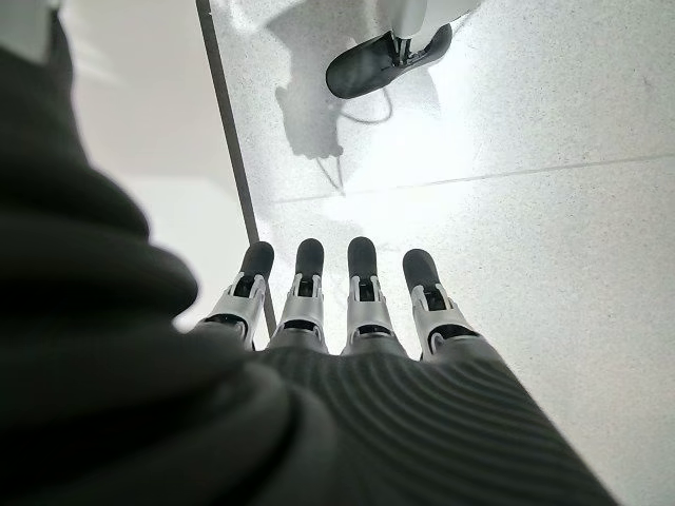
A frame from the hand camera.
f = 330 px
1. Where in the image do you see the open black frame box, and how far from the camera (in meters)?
I can't answer that: there isn't an open black frame box in the photo.
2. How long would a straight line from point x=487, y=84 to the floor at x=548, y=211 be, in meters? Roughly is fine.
~0.22 metres.
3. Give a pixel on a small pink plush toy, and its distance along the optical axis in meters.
I don't see a small pink plush toy.
